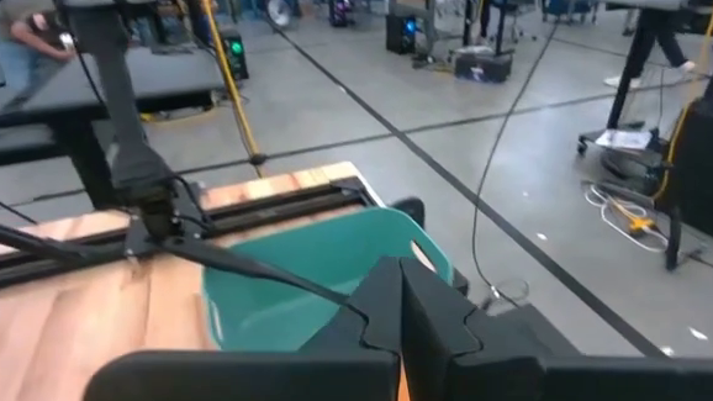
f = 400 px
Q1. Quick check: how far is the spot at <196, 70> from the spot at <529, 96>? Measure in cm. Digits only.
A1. 342.9

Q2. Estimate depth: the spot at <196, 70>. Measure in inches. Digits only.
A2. 46.2

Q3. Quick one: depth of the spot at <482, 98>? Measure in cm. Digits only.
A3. 382.7

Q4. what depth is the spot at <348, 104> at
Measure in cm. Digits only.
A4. 384.0

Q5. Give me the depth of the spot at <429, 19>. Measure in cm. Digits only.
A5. 490.3

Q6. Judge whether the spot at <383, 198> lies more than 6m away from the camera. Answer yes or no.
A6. no

